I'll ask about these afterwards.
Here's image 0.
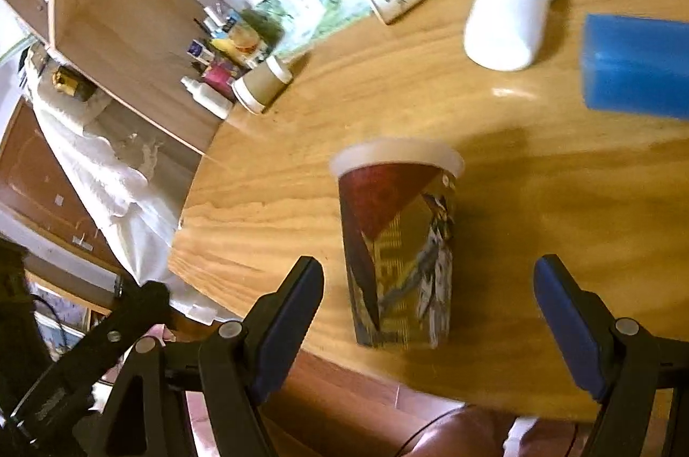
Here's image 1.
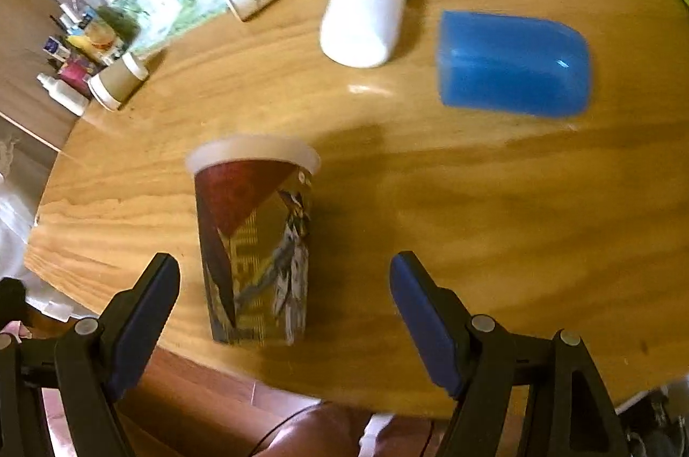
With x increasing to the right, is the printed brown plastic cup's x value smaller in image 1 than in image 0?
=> Yes.
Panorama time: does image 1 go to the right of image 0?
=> Yes.
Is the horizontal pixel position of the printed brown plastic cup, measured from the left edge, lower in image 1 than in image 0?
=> Yes.
